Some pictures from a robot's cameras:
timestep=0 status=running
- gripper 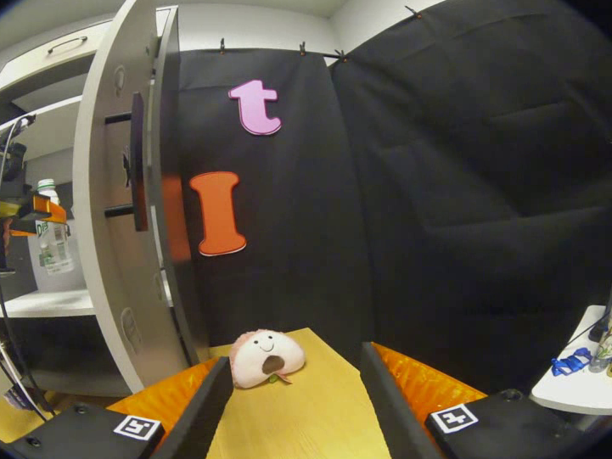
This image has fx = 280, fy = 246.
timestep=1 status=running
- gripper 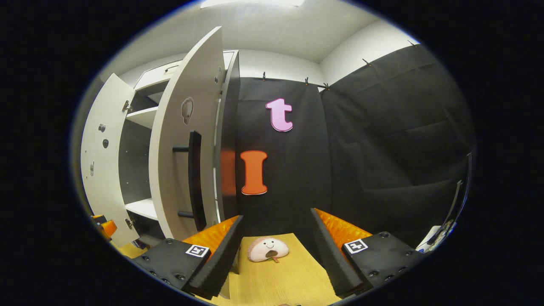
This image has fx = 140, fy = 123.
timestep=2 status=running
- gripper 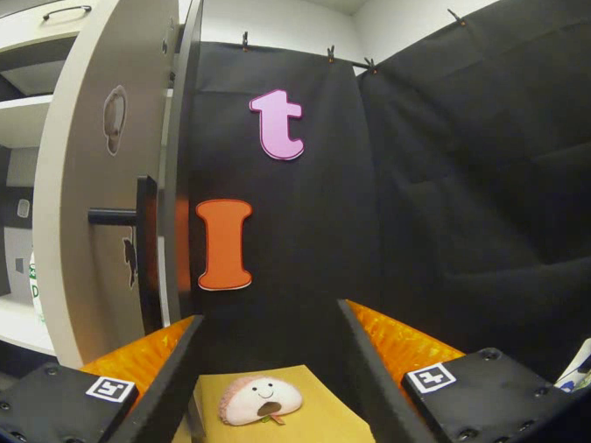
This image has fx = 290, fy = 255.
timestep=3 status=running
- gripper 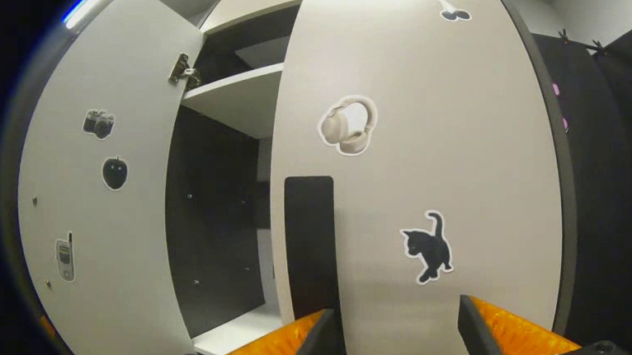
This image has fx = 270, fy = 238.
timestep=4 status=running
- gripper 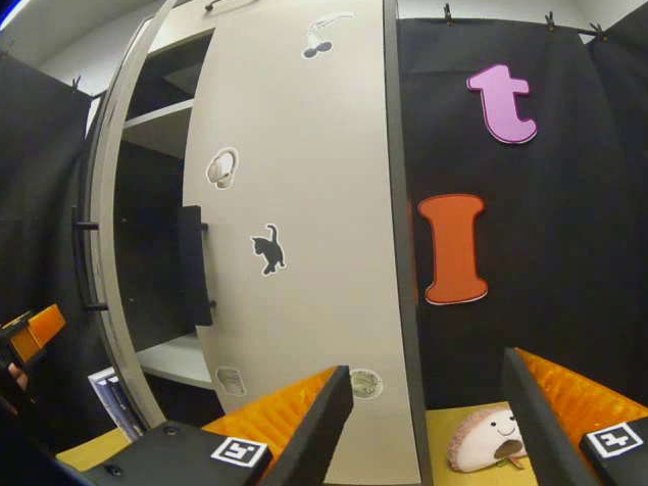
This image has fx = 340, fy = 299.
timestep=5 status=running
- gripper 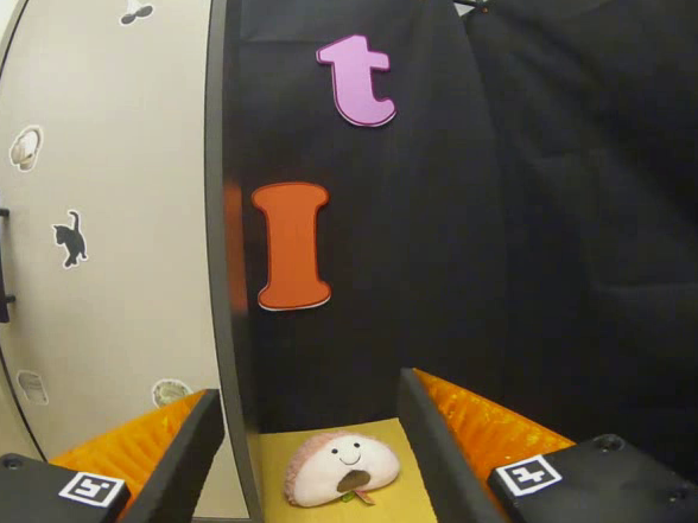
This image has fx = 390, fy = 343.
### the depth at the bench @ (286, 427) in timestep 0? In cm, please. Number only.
46.3

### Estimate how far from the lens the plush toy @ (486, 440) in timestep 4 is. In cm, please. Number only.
53.1

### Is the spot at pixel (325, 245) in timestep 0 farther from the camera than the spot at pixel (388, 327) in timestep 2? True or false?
True.

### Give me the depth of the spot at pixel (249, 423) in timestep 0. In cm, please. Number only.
47.1

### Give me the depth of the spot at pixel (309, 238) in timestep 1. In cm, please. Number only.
83.4

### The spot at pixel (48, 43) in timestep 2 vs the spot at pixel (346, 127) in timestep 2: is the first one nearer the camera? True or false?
True.

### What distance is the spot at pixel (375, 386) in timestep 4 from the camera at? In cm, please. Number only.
31.5

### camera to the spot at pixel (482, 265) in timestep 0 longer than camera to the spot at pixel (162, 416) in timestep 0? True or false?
True.

